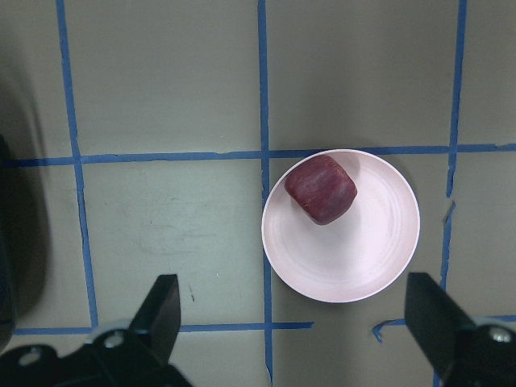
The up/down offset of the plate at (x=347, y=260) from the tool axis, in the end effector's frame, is 12cm down.
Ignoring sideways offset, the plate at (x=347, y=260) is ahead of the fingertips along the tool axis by 32cm.
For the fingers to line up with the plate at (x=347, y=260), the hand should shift 9cm right.
